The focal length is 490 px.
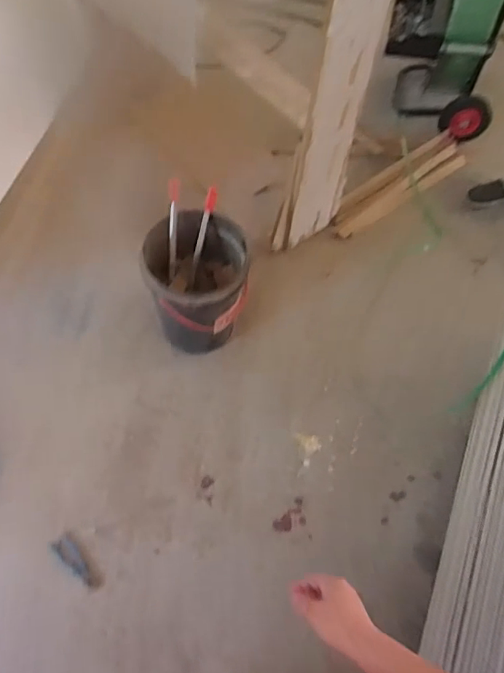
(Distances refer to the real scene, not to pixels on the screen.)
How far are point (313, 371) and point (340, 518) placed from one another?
1.706ft

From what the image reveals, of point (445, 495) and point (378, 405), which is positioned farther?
point (378, 405)

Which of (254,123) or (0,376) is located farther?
(254,123)

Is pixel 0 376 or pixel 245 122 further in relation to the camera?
pixel 245 122

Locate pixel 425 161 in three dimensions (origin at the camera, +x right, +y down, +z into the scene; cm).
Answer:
(74.9, -74.2, 236.6)

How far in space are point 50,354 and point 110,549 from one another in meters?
0.718

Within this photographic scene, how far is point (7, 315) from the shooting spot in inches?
70.39

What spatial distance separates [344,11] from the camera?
1363mm

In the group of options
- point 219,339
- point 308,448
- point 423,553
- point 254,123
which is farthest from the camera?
point 254,123

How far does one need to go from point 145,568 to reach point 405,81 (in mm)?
2405

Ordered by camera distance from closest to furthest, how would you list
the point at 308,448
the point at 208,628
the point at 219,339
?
the point at 208,628 → the point at 308,448 → the point at 219,339

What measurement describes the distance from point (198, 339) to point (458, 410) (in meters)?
0.961

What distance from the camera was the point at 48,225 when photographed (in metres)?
2.015

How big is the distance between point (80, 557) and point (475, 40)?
2439 mm

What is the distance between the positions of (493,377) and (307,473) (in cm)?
64.6

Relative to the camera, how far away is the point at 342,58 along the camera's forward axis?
4.873 feet

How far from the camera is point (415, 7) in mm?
2524

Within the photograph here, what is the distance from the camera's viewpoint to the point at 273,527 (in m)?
1.476

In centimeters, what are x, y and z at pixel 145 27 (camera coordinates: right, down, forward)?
(-42.9, -117.5, 206.4)

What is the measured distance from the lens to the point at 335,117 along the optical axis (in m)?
1.653

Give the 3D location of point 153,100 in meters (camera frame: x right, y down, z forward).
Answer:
(-0.399, -0.903, 2.041)

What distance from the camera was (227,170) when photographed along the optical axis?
217.5 centimetres

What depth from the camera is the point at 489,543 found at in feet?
3.813
